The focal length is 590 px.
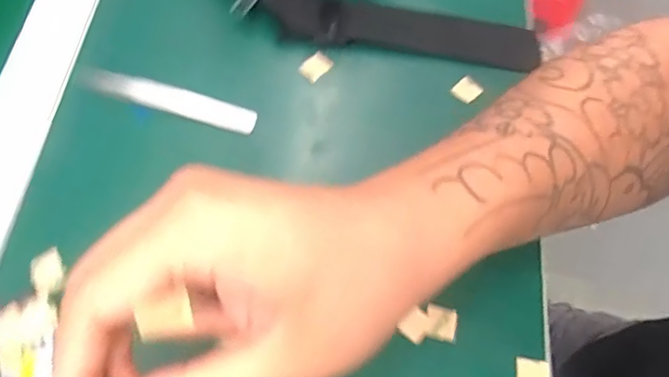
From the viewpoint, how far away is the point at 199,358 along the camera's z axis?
192 mm

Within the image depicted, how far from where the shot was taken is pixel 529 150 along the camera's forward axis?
257mm

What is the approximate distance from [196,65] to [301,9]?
102mm

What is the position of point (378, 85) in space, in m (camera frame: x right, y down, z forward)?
(0.028, -0.067, 0.388)

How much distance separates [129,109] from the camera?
1.198 ft

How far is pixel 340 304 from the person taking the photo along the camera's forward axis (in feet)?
0.650

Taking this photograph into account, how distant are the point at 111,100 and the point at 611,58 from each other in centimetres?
28.2

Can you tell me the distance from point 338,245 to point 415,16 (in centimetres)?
25.3

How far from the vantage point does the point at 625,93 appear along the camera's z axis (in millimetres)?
290

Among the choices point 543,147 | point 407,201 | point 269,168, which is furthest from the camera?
point 269,168

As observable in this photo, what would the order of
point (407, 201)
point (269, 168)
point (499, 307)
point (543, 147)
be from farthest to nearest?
1. point (269, 168)
2. point (499, 307)
3. point (543, 147)
4. point (407, 201)

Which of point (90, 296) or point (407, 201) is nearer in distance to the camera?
point (90, 296)

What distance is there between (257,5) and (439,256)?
9.43 inches

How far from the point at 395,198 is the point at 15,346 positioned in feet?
0.673

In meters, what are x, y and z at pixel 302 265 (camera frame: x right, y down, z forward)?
(-0.011, 0.025, 0.190)

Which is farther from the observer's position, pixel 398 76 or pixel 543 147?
pixel 398 76

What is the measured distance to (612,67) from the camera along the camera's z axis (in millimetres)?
298

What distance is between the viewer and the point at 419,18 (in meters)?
0.404

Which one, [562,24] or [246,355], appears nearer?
[246,355]

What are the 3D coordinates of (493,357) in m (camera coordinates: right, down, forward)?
(0.082, 0.088, 0.317)

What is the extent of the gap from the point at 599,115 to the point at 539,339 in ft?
0.396

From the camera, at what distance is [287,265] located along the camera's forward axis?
187 millimetres

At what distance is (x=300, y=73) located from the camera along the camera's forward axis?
0.386 m
